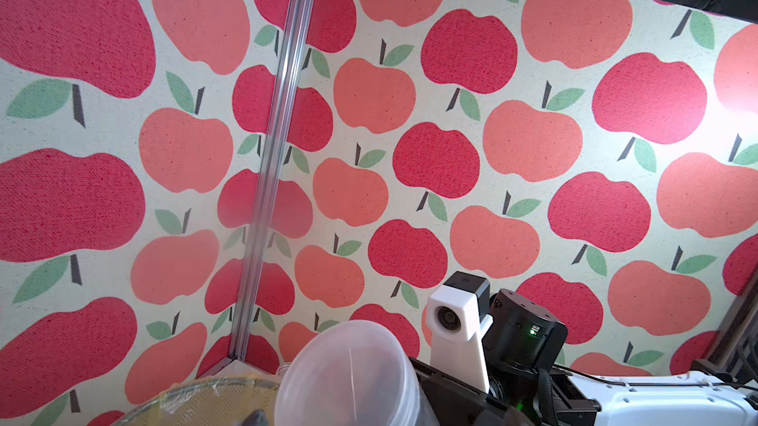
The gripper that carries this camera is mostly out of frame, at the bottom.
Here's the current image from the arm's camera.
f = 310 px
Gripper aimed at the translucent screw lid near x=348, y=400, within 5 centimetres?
yes
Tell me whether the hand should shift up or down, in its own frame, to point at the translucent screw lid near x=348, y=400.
down
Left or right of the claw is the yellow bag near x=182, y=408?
left
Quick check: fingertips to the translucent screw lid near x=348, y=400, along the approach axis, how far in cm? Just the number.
2.6
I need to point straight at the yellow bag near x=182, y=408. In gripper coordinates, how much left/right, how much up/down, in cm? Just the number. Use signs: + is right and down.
(-22.2, 20.5)
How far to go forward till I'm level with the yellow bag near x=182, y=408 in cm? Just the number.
16.2
